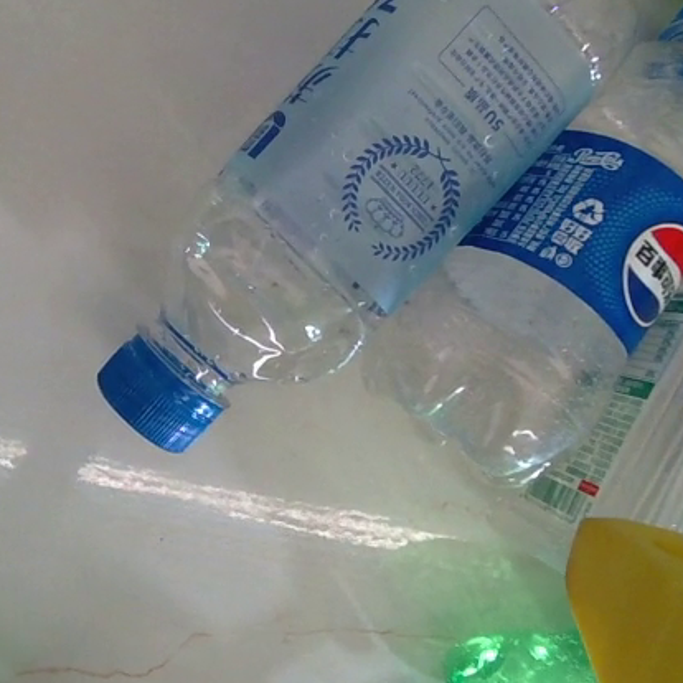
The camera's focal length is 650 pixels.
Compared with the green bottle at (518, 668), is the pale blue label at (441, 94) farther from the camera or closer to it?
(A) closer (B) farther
(A)
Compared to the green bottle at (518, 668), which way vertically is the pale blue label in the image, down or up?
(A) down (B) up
(B)
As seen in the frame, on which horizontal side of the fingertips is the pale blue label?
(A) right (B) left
(A)
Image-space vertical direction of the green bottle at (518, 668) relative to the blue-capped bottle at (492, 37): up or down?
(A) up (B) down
(B)
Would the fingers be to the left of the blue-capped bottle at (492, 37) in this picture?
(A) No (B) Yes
(B)
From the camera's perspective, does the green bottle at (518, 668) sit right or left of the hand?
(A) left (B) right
(B)
